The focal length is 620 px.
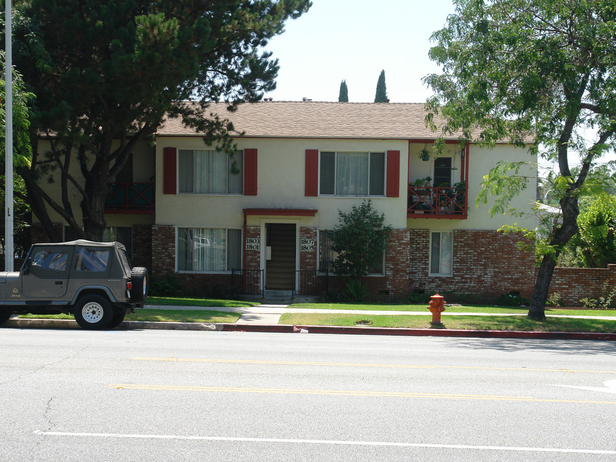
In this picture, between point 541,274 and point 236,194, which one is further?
point 236,194

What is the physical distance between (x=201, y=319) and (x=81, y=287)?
10.7ft

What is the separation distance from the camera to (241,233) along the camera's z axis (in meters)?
22.6

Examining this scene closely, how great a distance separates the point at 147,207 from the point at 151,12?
7.60m

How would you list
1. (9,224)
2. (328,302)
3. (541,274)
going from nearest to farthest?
(9,224) < (541,274) < (328,302)

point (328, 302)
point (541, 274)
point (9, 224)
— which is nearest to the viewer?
point (9, 224)

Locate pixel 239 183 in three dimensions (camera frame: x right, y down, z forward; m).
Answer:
(-2.51, -1.72, 22.53)

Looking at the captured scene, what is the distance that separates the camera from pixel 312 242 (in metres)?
22.1

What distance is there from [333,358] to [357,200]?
40.6ft

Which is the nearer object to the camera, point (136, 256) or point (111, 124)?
point (111, 124)

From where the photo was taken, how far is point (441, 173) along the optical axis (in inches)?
914

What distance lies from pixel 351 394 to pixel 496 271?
16363 millimetres

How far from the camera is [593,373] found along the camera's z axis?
372 inches

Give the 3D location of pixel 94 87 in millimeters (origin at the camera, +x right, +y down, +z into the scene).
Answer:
(-5658, -3791, 16257)

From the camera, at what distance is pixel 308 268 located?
72.5ft

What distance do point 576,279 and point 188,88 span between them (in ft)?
49.3

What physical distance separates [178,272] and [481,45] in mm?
12835

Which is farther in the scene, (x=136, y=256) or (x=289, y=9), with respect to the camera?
(x=136, y=256)

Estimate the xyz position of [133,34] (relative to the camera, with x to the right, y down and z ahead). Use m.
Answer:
(-4.56, -5.13, 16.12)

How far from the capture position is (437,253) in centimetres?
2311

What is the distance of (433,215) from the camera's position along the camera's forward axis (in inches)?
872

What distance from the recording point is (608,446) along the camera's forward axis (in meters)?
5.75

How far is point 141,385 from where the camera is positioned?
7.58 meters
